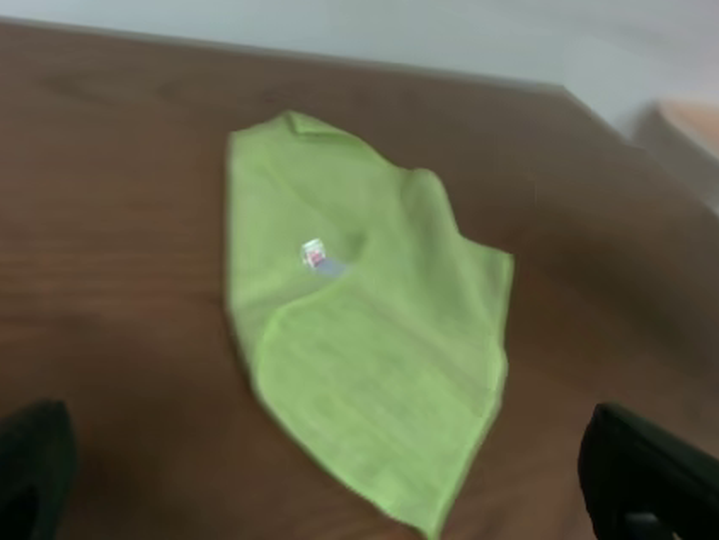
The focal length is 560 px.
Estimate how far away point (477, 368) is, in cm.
40.5
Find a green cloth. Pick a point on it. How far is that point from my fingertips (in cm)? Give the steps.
Where the fingertips would meet: at (317, 430), depth ≈ 9.5 cm
Green cloth: at (370, 336), depth ≈ 38.8 cm
Forward = object depth - fingertip depth = 38.8 - 9.5 = 29.3 cm
Right of the fingertips ≈ 3.4 cm
Down from the fingertips ≈ 3.8 cm
Straight-line distance = sqrt(forward^2 + right^2 + down^2) = sqrt(29.3^2 + 3.4^2 + 3.8^2) = 29.7 cm
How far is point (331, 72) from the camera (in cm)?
68.4
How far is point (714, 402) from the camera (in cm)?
49.1
